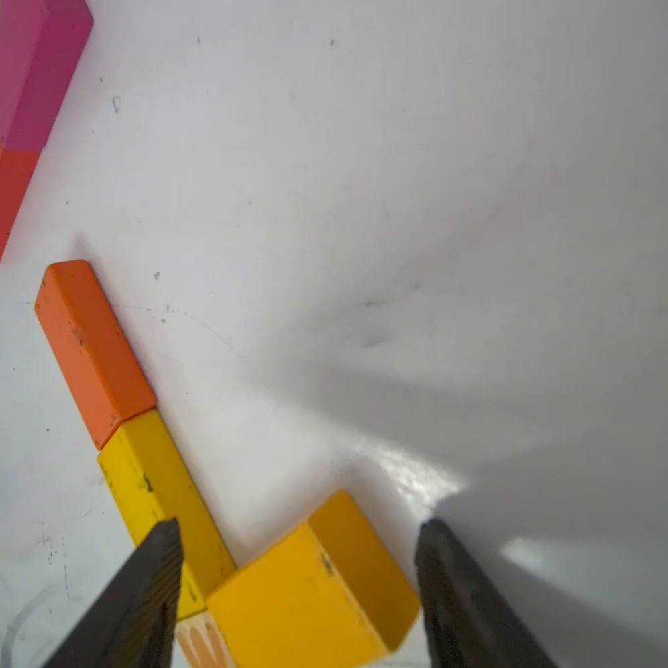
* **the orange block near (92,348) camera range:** 15.2 cm
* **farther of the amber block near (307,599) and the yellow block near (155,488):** the yellow block
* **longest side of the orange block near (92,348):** 5.8 cm
